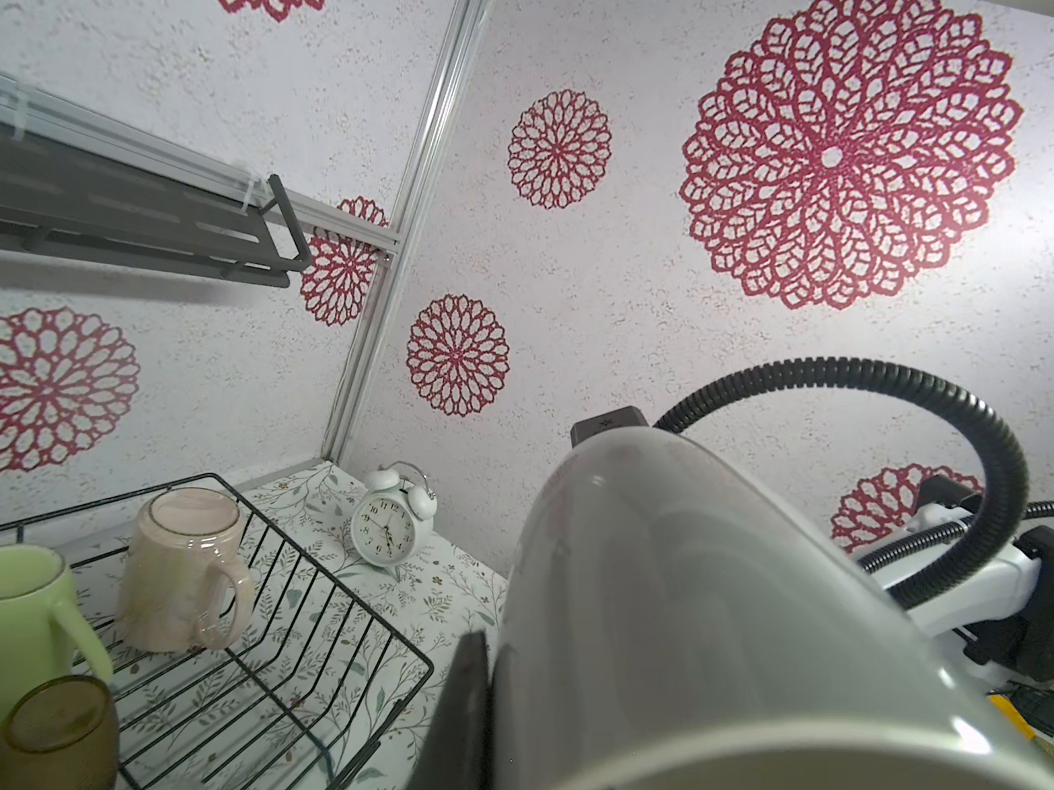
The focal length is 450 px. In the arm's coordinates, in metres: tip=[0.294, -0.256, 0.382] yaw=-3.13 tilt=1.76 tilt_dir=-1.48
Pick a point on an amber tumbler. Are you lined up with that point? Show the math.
Amber tumbler: at (52, 740)
Spot straight below the gripper: (505, 660)
Error right in the image ≈ -0.183 m
Error up in the image ≈ 0.139 m, ignoring height (the point only appears below the landing spot because of the viewpoint)
Image right, in the arm's axes = (cos(yaw), sin(yaw)) = (cos(-3.13), sin(-3.13)) = (-1.000, -0.012)
Image up, in the arm's axes = (-sin(yaw), cos(yaw)) = (0.012, -1.000)
Move = error right × image right + error up × image up = -0.183 × (-1.000, -0.012) + 0.139 × (0.012, -1.000) = (0.185, -0.137) m
New position = tip + move = (0.294, -0.256) + (0.185, -0.137) = (0.479, -0.393) m
Distance to move = √(0.185² + (-0.137)²) = 0.230 m
Lined up (within 0.02 m)? 0.230 ≥ 0.02, so no
